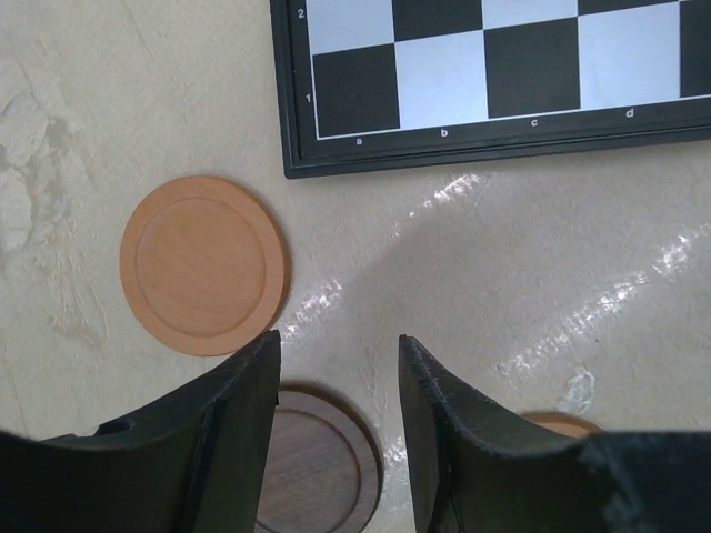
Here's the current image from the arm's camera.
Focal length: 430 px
<question>How far off is the point at (521, 164) from the point at (46, 420)?
a. 28.9 cm
b. 60.9 cm</question>
<answer>a</answer>
<question>Estimate depth: the point at (46, 420).
a. 24.4 cm
b. 79.9 cm
c. 44.2 cm</question>
<answer>a</answer>
<question>The point at (72, 451) is how far from the camera?
a. 1.1 cm
b. 4.1 cm
c. 2.1 cm</question>
<answer>b</answer>
